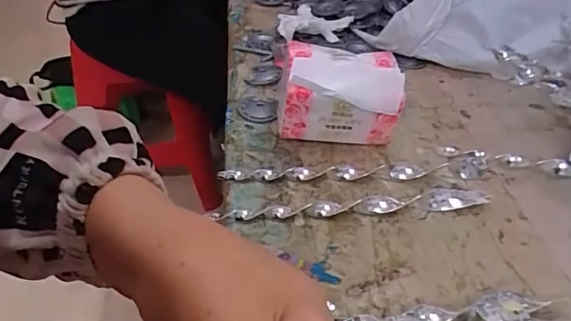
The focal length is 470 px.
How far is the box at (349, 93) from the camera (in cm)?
55.1
